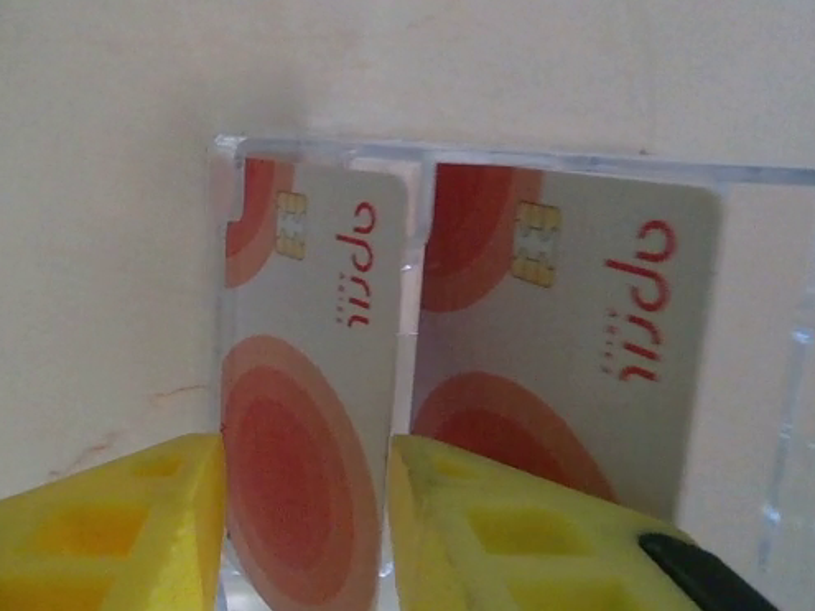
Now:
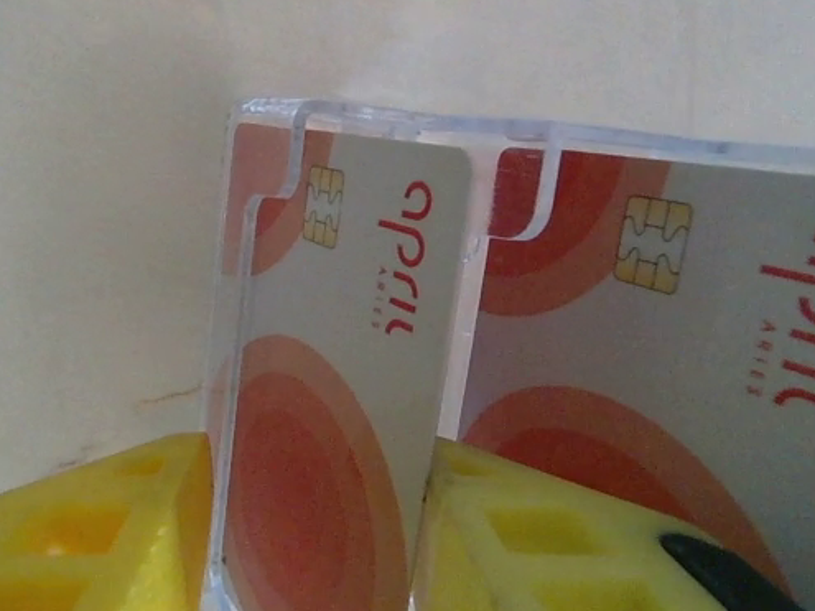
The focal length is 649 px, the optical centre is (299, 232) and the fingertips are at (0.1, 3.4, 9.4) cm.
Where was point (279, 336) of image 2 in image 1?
[264, 336]
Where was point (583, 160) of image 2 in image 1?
[484, 173]
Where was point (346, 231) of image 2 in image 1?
[311, 245]
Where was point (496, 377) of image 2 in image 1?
[435, 367]
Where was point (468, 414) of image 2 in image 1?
[417, 400]
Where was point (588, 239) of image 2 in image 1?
[492, 242]
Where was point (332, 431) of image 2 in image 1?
[313, 416]
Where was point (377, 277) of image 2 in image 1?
[338, 281]
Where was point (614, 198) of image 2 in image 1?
[507, 205]
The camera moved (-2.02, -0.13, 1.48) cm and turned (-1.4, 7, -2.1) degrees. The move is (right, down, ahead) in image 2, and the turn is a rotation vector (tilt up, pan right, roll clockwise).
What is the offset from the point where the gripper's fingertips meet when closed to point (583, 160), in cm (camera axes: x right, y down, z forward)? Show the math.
Match in image 1: (484, 173)
Lens distortion: small
Without the rotation = (484, 173) rotated by (1.4, -7, 2.1) degrees = (403, 164)
Shift in x = 403 - 583 = -180 px
Pixels from centre = 403 - 299 = 104 px
Depth = (focal length * move right - pixels from centre * move ahead) / shift = (649 * (-2.02) - 104 * 1.48) / (-180) = (-1310.98 - 153.92) / (-180) = -1464.9 / (-180) = 8.1 cm
Right of the camera = (x - centre x) * depth / focal length = (583 - 299) * 8.1 / 649 = 3.5 cm
Down from the camera = (y - centre y) * depth / focal length = (160 - 232) * 8.1 / 649 = -0.9 cm
From the fingertips = (right, down, depth) - fingertips = (3.5, -0.9, 8.1) - (0.1, 3.4, 9.4) = (3.4, -4.3, -1.3) cm
Would closing now pinch that exact spot? no
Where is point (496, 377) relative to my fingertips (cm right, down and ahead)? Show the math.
Match in image 1: (435, 367)
Lens distortion: small
Without the rotation = (435, 367) rotated by (1.4, -7, 2.1) degrees = (349, 352)
Shift in x = 349 - 496 = -147 px
Pixels from centre = 349 - 299 = 50 px
Depth = (focal length * move right - pixels from centre * move ahead) / shift = (649 * (-2.02) - 50 * 1.48) / (-147) = (-1310.98 - 74) / (-147) = -1384.98 / (-147) = 9.4 cm
Right of the camera = (x - centre x) * depth / focal length = (496 - 299) * 9.4 / 649 = 2.9 cm
Down from the camera = (y - centre y) * depth / focal length = (377 - 232) * 9.4 / 649 = 2.1 cm
From the fingertips = (right, down, depth) - fingertips = (2.9, 2.1, 9.4) - (0.1, 3.4, 9.4) = (2.8, -1.3, 0.0) cm
Would closing now pinch that exact spot? maybe
